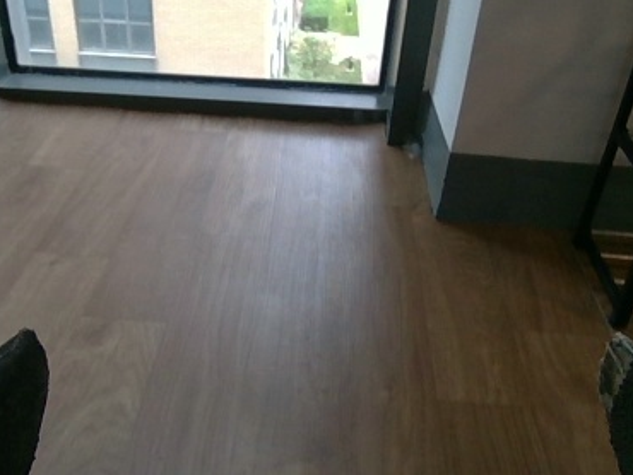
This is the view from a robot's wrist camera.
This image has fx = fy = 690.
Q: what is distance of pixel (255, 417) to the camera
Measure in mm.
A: Depth: 740 mm.
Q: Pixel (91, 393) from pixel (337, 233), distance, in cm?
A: Close to 45.0 cm.
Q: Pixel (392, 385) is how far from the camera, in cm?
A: Maybe 79.1 cm.
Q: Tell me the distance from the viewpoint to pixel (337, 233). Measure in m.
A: Pixel (337, 233) sits about 1.049 m away.
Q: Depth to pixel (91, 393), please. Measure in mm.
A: 748 mm from the camera.
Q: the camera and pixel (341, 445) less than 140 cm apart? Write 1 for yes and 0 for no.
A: 1
